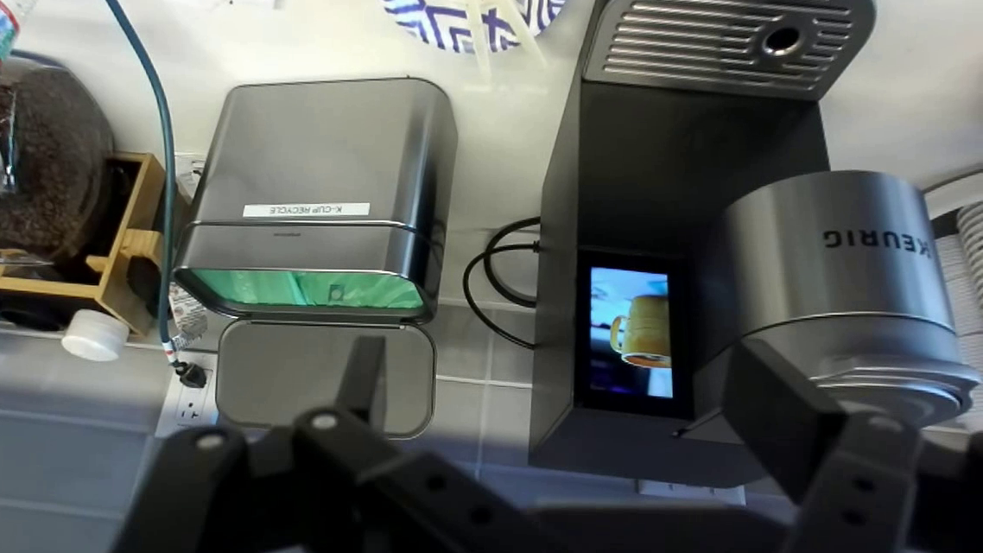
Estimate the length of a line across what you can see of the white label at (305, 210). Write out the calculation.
Actual span: about 11.7 cm
Edge pixels: (243, 211), (369, 209)
Span in the image = sqrt((369 - 243)^2 + (211 - 209)^2) = 126 px
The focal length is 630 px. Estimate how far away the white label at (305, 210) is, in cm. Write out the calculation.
Depth = focal length * actual span / span in the image = 630 * 11.7 / 126 = 58.5 cm
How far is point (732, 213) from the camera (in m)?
0.44
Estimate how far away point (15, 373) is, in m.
0.81
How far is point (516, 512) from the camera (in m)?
0.09
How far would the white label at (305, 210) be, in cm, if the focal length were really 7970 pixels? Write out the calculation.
Depth = focal length * actual span / span in the image = 7970 * 11.7 / 126 = 740.1 cm
